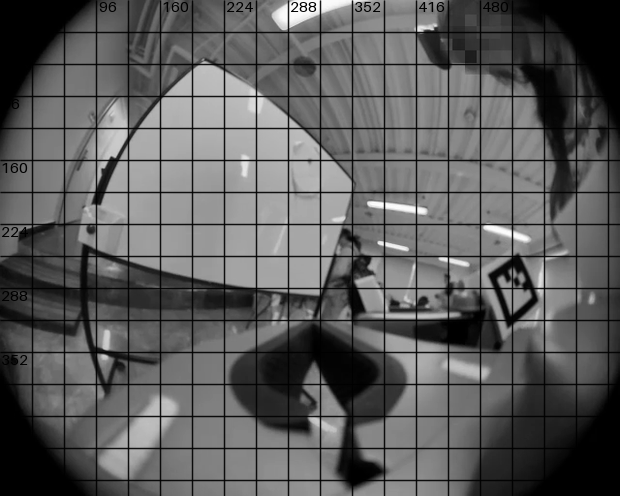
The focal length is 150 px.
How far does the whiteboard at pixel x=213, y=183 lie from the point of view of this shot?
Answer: 18.3in
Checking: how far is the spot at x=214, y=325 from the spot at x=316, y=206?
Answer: 65.0in
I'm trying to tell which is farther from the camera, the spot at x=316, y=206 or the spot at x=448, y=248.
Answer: the spot at x=448, y=248
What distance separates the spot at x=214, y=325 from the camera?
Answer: 53.0in
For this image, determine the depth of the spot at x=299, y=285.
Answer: 32.7in
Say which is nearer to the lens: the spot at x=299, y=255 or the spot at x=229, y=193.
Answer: the spot at x=229, y=193
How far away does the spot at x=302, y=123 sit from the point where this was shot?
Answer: 70.6in
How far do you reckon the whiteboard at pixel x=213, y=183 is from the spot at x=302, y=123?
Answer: 82.7in
